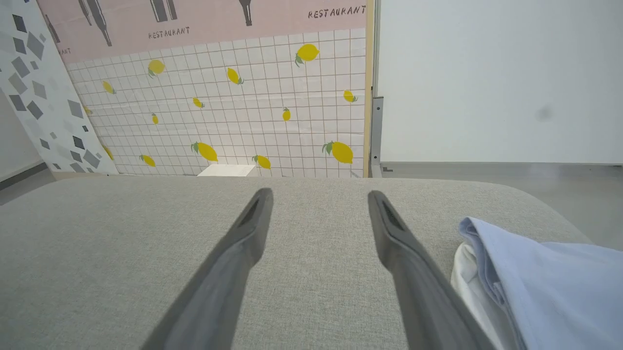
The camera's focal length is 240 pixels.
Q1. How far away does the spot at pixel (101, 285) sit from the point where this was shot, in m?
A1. roughly 0.250m

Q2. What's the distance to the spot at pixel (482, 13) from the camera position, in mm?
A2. roughly 717mm

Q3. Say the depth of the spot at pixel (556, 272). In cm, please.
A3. roughly 18.8cm

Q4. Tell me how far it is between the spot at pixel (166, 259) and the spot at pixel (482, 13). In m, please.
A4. roughly 1.020m

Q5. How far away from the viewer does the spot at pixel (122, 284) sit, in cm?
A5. roughly 24.9cm

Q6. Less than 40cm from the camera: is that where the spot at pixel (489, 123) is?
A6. no

